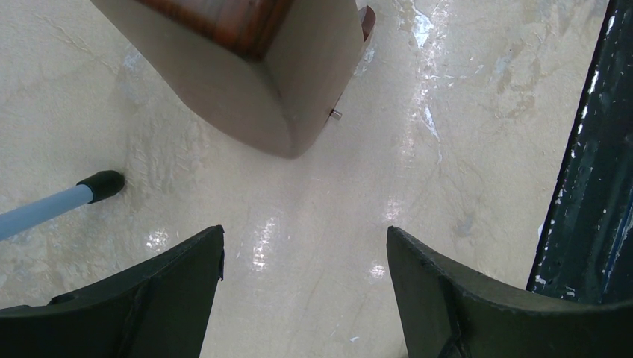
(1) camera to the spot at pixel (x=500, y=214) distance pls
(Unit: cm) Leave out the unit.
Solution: 26.7
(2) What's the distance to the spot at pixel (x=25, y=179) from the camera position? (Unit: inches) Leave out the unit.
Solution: 9.4
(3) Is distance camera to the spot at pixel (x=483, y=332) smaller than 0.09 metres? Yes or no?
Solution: yes
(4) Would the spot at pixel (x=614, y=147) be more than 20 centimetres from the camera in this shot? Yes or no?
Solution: yes
